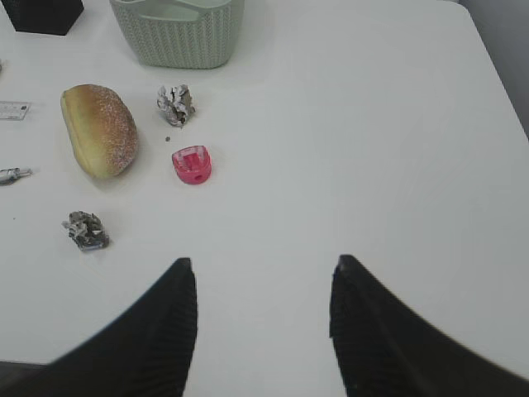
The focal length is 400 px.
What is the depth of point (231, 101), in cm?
48.8
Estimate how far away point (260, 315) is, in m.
0.333
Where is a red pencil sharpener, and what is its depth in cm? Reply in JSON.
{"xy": [192, 161], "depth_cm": 40.7}
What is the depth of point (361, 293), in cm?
9.4
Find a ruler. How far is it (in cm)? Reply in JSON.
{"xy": [11, 111], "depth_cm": 46.2}
